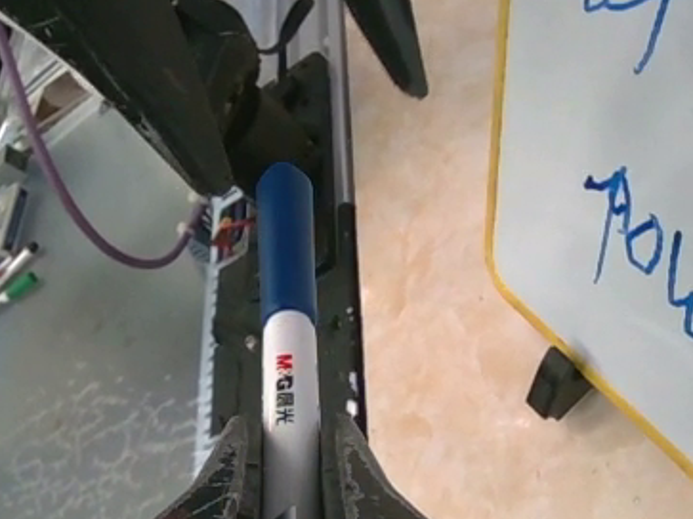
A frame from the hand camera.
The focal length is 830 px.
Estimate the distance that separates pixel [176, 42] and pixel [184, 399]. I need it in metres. approx. 0.381 m
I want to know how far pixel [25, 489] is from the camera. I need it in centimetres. approx. 63.1 cm
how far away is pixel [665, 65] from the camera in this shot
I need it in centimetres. approx. 25.9 cm
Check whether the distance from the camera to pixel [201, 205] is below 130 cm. yes
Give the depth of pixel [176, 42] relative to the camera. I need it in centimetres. approx. 20.3 cm
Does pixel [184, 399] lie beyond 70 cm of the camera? no
